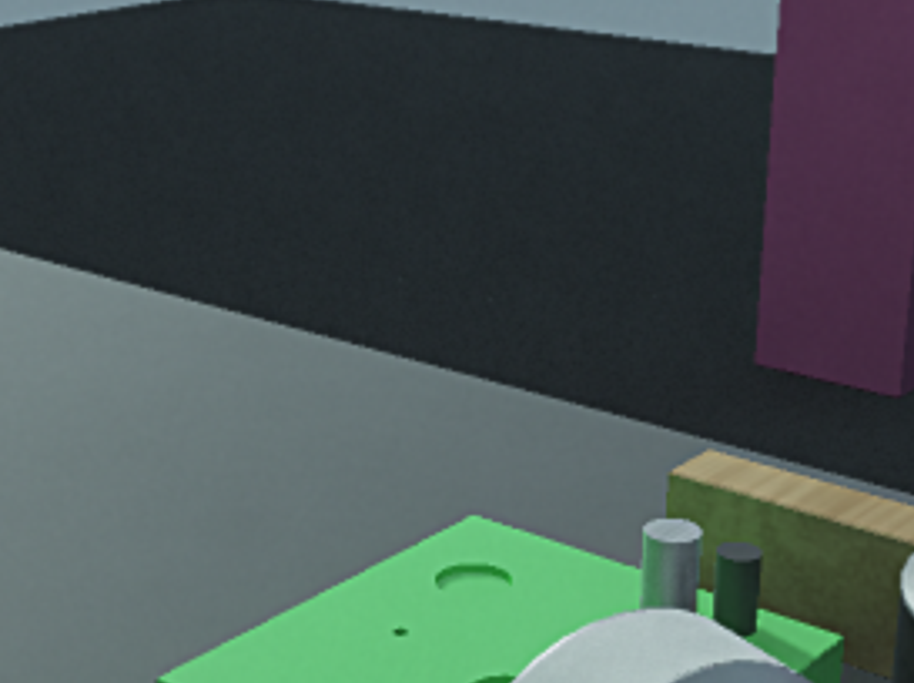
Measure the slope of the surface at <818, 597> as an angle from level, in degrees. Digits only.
90
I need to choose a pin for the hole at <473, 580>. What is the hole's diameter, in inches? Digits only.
1
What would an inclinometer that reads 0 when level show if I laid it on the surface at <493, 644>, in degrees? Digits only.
0
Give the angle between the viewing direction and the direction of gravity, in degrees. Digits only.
71
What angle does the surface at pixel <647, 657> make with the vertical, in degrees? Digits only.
83
